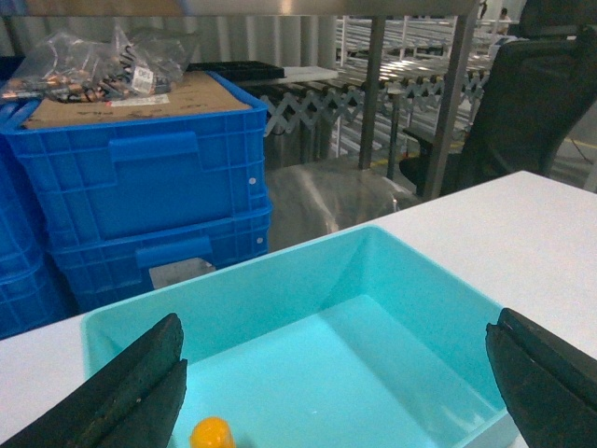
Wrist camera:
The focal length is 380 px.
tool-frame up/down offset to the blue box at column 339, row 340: 25 cm down
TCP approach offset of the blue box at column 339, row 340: 23 cm
